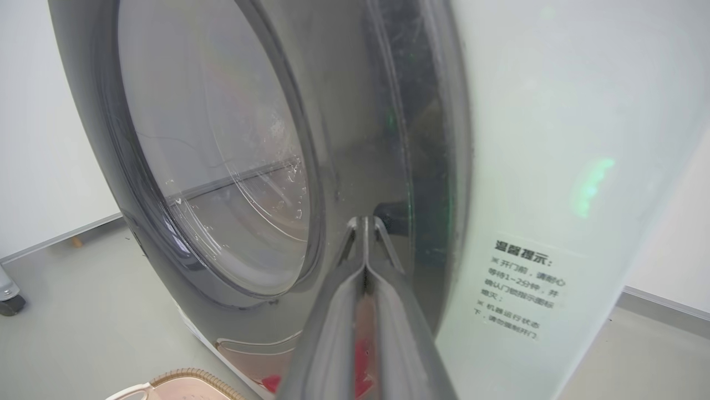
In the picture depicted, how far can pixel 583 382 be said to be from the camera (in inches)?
21.04

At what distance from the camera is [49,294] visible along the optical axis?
659 mm

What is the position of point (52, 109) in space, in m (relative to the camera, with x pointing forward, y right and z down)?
(0.672, -0.770, -0.232)

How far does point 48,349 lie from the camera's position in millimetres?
533

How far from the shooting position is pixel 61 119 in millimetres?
692

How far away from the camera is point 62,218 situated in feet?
2.426

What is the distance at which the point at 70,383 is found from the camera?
48.0 cm

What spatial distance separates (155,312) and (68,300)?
0.241 m

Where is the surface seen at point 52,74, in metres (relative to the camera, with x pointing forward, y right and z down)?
(0.655, -0.757, -0.317)

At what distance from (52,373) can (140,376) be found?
0.583 feet

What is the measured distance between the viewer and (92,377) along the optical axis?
1.624 feet

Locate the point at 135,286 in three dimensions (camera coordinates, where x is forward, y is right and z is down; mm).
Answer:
(704, -565, 233)

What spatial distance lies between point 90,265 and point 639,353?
1.442 metres

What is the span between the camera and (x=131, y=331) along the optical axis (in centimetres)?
58.7

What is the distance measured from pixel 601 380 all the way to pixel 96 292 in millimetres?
1194

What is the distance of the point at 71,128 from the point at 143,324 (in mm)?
568

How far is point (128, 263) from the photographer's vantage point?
779 millimetres

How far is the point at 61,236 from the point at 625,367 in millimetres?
1468
